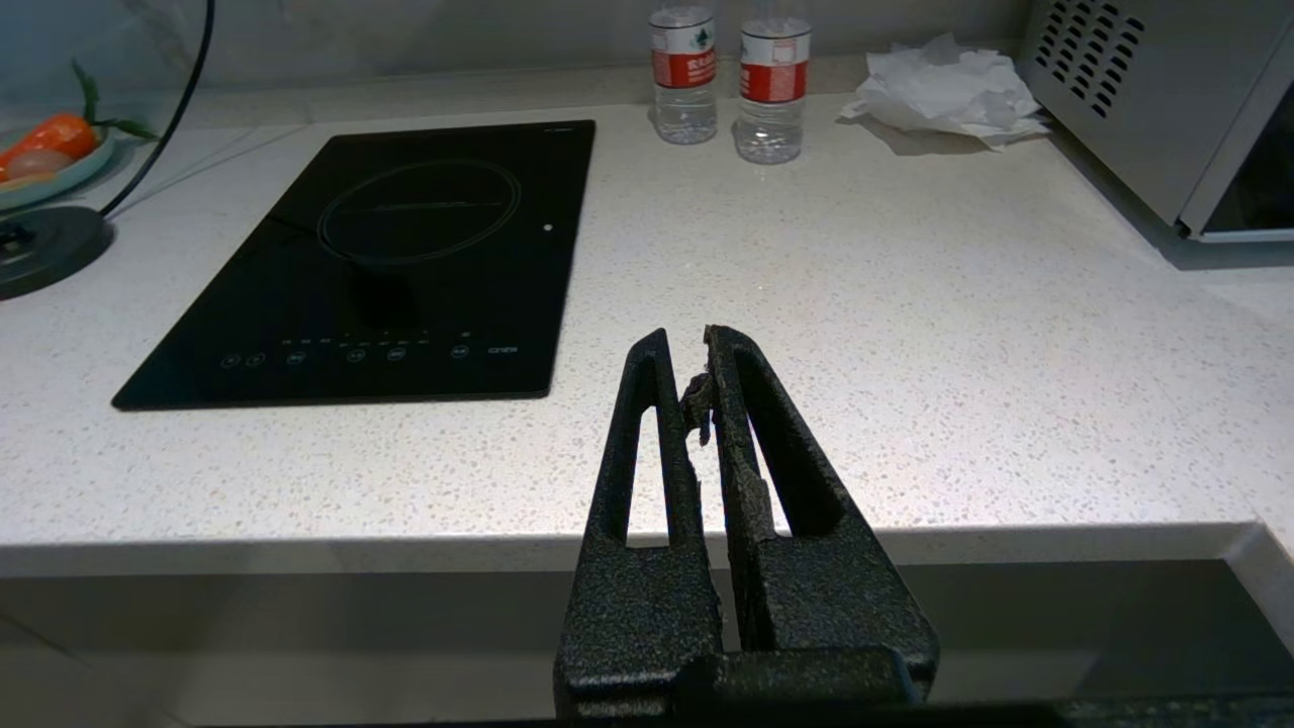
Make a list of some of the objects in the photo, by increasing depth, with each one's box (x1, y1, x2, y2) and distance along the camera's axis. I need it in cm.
- silver microwave oven: [1018, 0, 1294, 243], 47.9 cm
- black induction cooktop: [113, 121, 594, 411], 54.8 cm
- clear plastic water bottle: [734, 0, 812, 165], 57.1 cm
- black round lamp base: [0, 206, 112, 300], 58.7 cm
- clear plastic water bottle: [650, 0, 717, 145], 62.7 cm
- crumpled white paper: [841, 33, 1047, 150], 67.2 cm
- plate: [0, 131, 115, 211], 69.0 cm
- orange carrot: [0, 113, 98, 181], 71.4 cm

